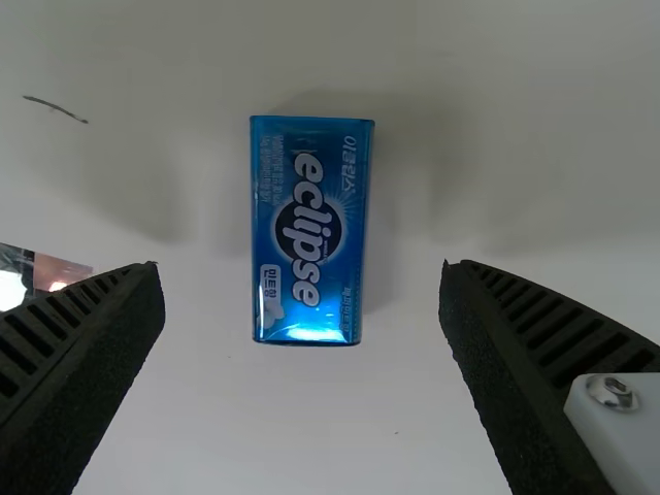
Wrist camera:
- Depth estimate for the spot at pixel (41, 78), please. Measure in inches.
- 5.4 in.
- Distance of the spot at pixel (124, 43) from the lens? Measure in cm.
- 13.5 cm.
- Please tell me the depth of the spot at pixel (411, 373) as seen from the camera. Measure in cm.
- 16.9 cm.
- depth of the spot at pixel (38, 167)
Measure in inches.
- 5.8 in.
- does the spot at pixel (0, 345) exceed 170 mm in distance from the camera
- Nope.
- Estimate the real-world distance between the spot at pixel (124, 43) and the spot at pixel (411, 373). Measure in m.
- 0.163 m.
